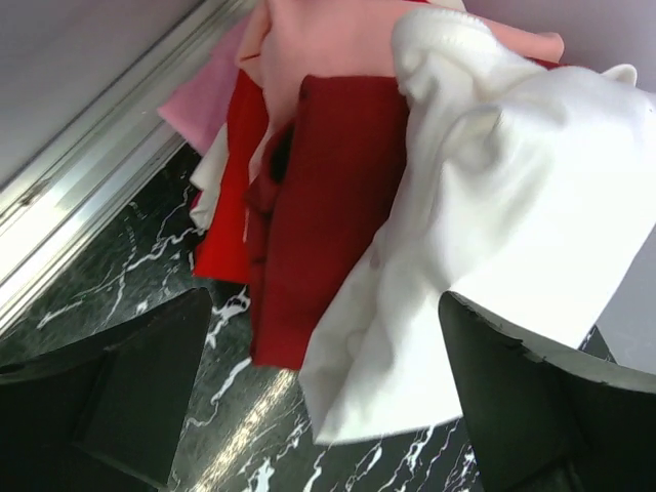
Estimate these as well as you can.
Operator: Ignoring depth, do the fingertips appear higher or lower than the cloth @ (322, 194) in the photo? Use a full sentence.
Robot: The fingertips are lower in the photo.
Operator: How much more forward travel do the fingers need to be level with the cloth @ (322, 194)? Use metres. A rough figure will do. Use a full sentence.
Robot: Along the tool axis, the cloth @ (322, 194) sits beyond the tool tip by 0.05 metres.
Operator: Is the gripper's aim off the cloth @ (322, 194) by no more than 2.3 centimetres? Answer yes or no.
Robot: Yes
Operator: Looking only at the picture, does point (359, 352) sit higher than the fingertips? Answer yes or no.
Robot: No.
